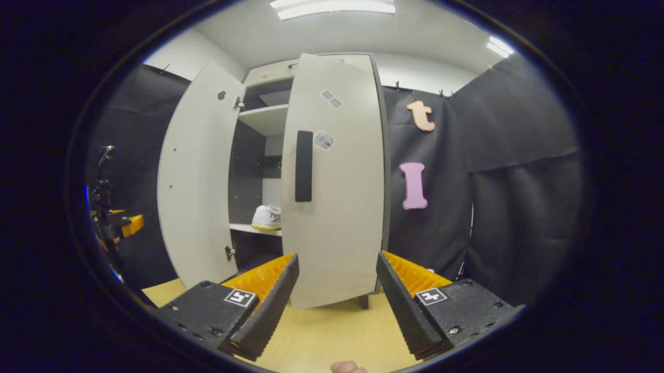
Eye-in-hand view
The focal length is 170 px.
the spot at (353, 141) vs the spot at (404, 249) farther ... The spot at (404, 249)
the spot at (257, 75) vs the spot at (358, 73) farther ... The spot at (257, 75)
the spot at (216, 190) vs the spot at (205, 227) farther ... The spot at (216, 190)
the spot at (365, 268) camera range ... 39 centimetres
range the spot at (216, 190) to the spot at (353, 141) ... 43 centimetres
